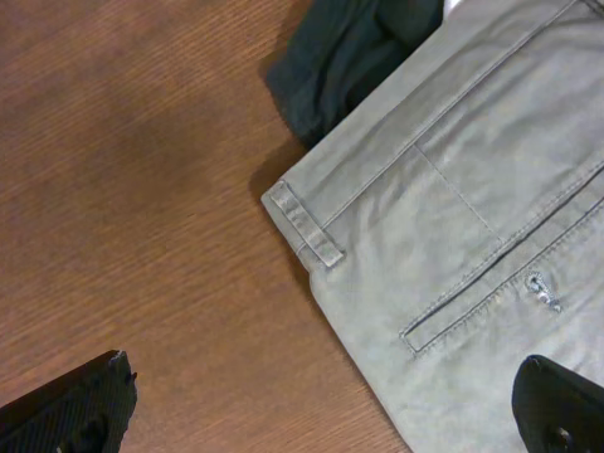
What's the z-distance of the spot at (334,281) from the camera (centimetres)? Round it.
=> 21 centimetres
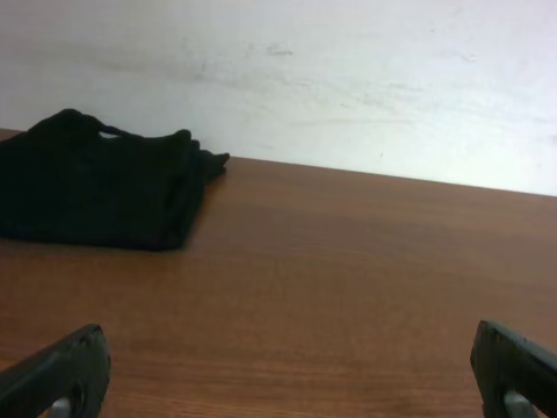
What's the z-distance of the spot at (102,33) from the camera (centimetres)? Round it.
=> 54 centimetres
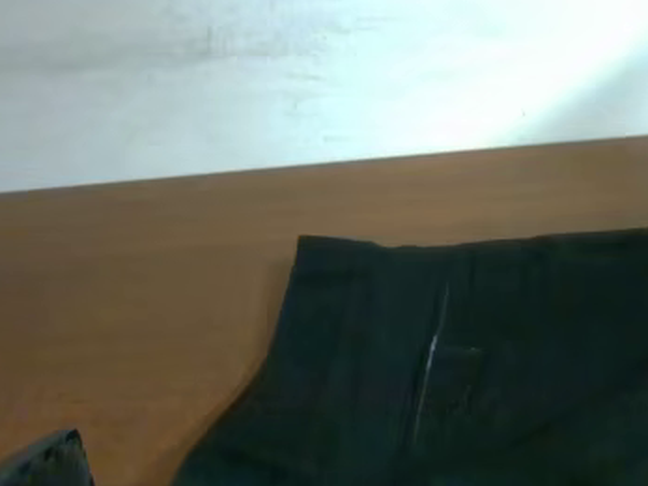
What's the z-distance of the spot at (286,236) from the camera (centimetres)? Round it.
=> 51 centimetres
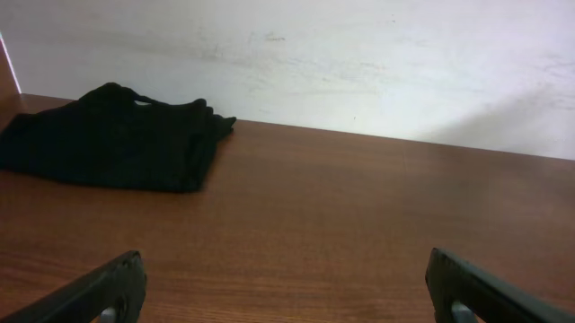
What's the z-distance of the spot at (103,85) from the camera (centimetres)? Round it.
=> 58 centimetres
